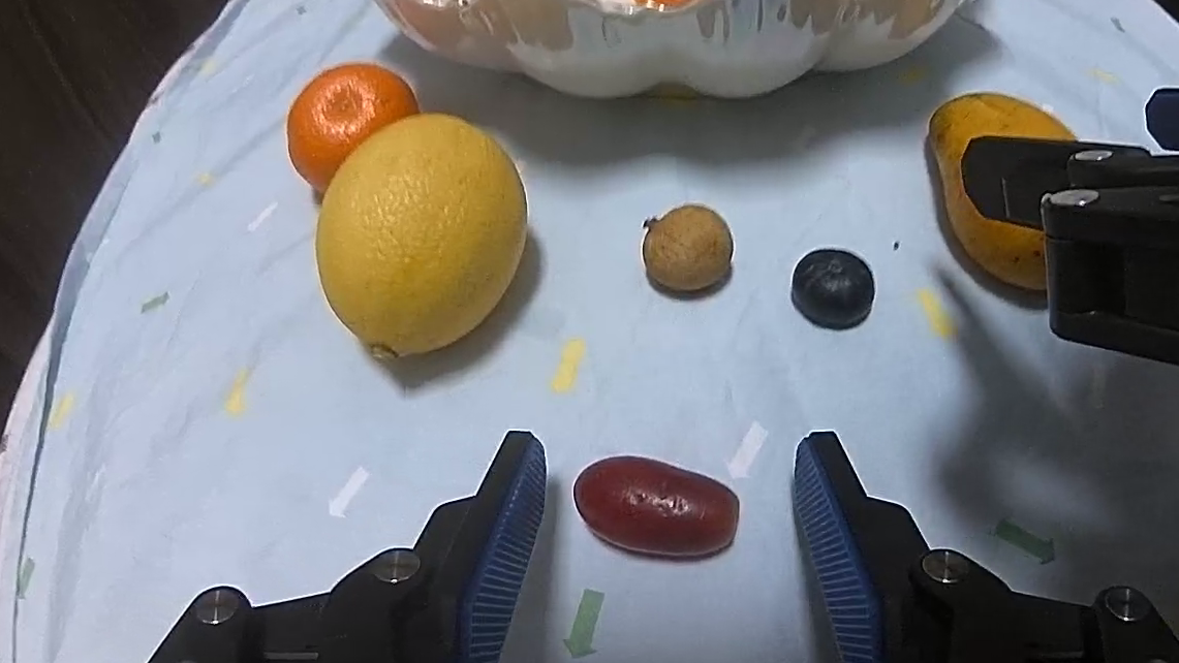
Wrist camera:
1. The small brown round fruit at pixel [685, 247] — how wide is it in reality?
About 2.3 cm.
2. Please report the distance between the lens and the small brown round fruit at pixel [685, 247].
About 15.8 cm.
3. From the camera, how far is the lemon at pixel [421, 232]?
About 13.1 cm.
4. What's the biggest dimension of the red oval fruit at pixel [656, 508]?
About 3.4 cm.
